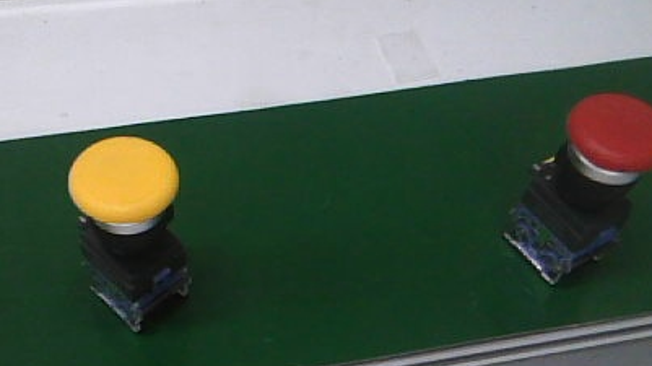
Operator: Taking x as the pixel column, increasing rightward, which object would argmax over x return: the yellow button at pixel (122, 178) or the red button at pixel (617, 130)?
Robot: the red button
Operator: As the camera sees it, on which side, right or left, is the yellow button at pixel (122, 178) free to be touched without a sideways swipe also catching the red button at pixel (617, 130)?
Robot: left
